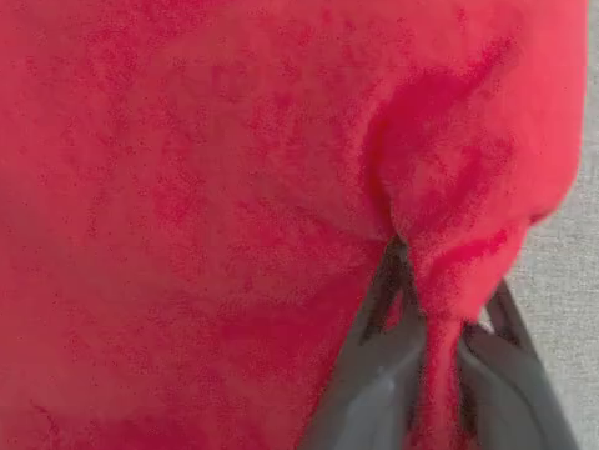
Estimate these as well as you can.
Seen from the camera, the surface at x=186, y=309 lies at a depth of 12.9 centimetres.
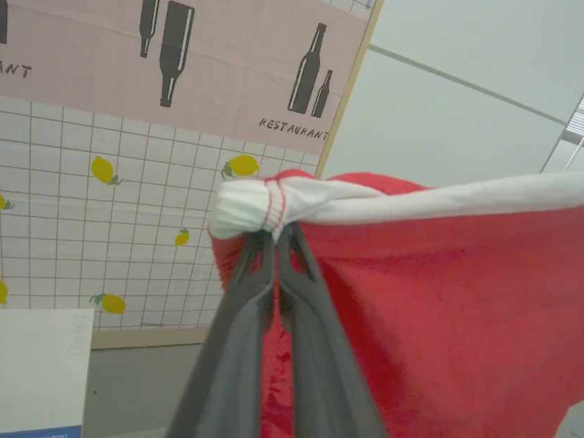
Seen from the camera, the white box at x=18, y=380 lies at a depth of 59.5 centimetres.
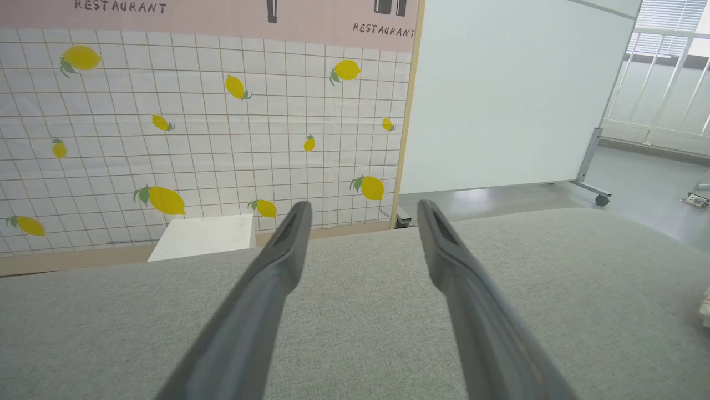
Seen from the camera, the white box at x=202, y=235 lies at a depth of 71.5 centimetres.
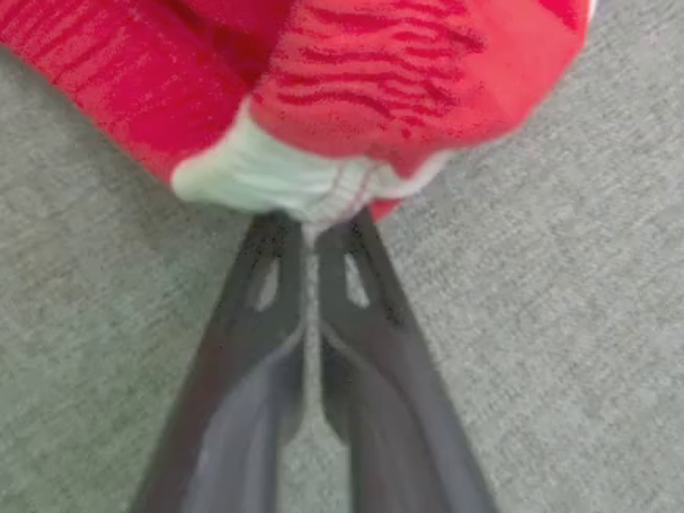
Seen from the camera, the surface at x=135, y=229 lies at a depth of 11.2 centimetres.
